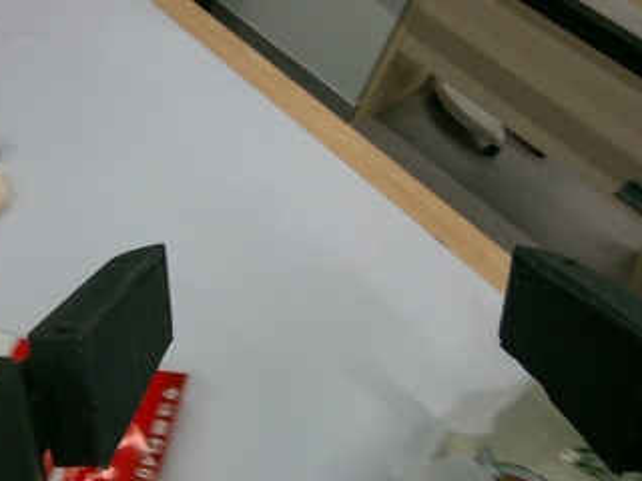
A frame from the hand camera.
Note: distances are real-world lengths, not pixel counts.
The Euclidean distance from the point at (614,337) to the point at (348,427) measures 23.6 cm.
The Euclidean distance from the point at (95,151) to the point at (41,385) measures 32.9 cm.
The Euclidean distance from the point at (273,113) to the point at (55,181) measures 23.0 cm.
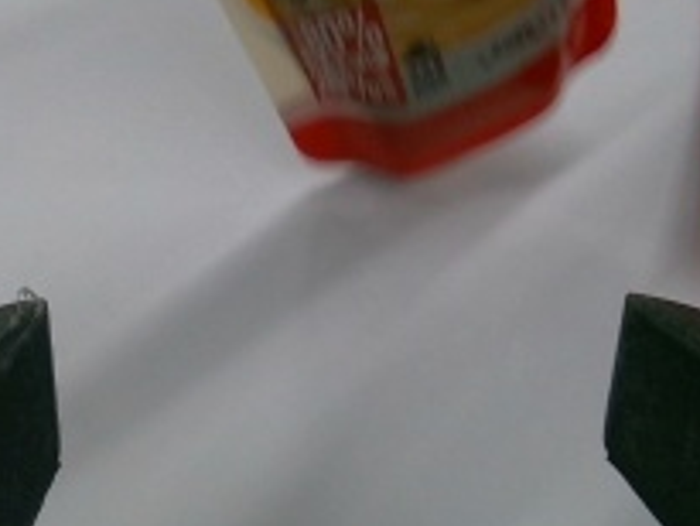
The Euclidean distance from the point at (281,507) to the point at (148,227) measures 8.6 cm.
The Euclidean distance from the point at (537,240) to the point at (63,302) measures 12.4 cm.
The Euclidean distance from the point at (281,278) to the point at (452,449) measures 6.0 cm.
